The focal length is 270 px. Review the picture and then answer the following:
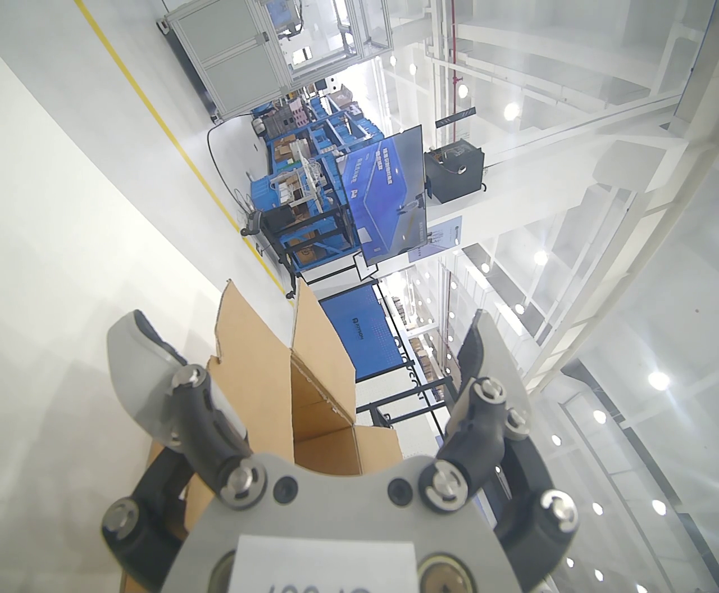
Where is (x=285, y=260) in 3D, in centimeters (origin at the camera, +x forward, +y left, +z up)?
(317.4, 69.0, 48.4)

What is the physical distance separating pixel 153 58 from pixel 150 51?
67 millimetres

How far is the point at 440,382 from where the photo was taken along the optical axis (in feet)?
3.672

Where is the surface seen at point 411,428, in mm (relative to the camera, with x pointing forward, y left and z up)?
(2998, -764, -1434)

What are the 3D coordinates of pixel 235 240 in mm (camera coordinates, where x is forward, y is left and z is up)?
(2316, 936, 531)

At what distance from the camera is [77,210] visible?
264 millimetres

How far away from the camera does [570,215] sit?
163.63 inches

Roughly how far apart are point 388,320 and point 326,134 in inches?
124.27

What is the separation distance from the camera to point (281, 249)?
3.041 metres

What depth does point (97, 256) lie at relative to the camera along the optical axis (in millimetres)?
272

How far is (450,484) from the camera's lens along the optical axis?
0.058 meters

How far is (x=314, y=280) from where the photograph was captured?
3857 millimetres

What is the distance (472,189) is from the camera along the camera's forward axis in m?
3.583

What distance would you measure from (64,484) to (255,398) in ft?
0.483

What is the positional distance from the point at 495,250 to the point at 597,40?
3199mm

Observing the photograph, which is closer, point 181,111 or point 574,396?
point 181,111

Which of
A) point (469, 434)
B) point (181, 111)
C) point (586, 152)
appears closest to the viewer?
point (469, 434)

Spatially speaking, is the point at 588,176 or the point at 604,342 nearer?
the point at 588,176

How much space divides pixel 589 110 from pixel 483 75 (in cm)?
171.9

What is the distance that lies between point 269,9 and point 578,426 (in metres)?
7.884

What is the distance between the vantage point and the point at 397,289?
549.5cm

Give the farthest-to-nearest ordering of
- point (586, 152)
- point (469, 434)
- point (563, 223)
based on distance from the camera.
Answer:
point (563, 223), point (586, 152), point (469, 434)
